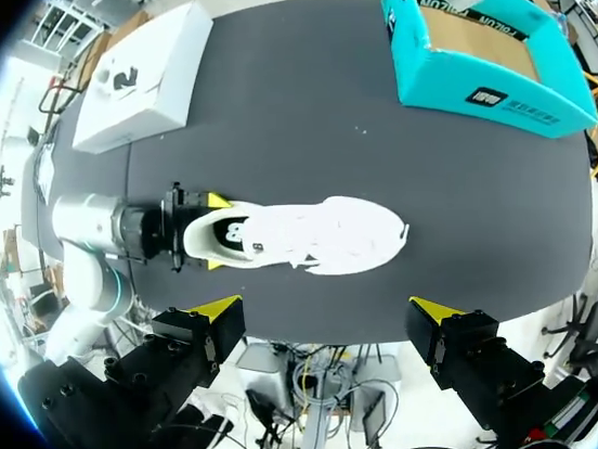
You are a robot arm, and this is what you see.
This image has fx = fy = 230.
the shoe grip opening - 7.5 cm
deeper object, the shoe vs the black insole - the black insole
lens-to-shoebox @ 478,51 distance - 30.0 cm
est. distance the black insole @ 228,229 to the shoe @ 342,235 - 17.1 cm
